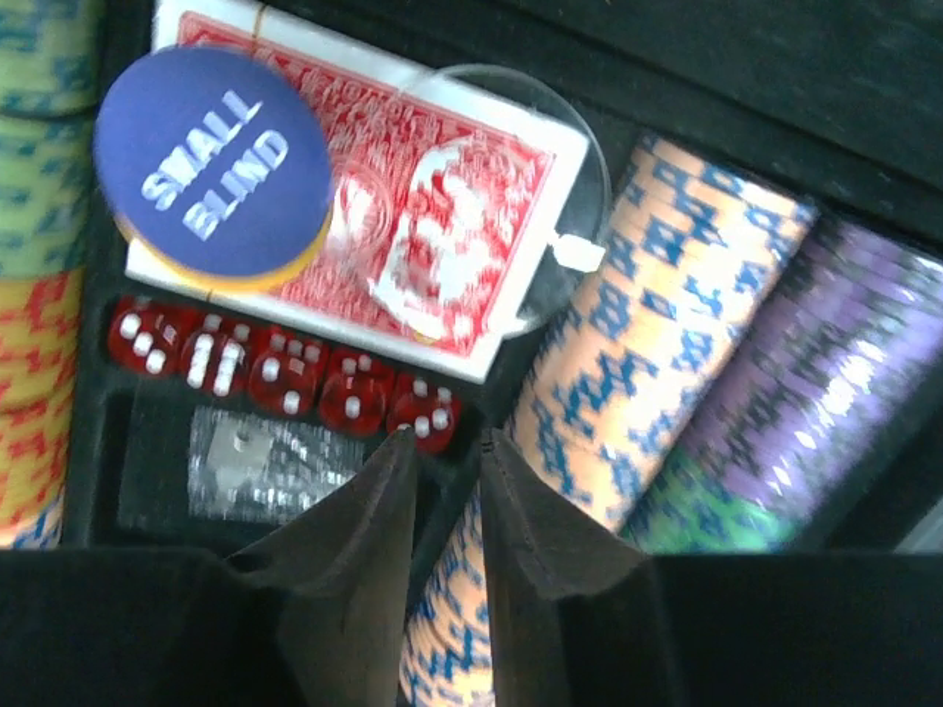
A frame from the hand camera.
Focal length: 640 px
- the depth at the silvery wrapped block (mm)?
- 197 mm
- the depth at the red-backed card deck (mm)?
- 140 mm
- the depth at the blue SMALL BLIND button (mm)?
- 130 mm
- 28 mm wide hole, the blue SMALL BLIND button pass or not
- no
